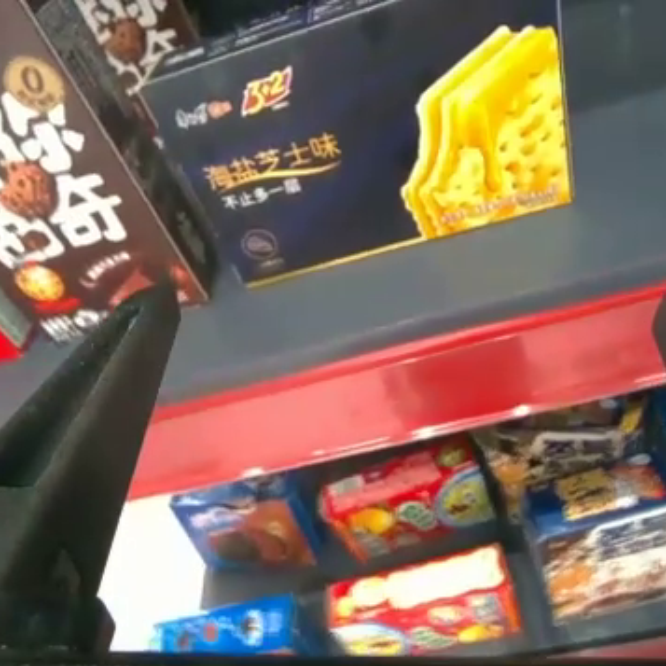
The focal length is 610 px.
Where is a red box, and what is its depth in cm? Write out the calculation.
Position in the image: (415, 497)
Endpoints: (330, 524), (481, 474)
Span in pixels = sqrt((481 - 330)^2 + (524 - 474)^2) = 159 px
True span: about 15.9 cm
Depth = focal length * true span / span in pixels = 610 * 15.9 / 159 = 61.0 cm
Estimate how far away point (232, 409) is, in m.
0.272
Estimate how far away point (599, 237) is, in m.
0.274
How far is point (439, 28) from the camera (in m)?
0.237
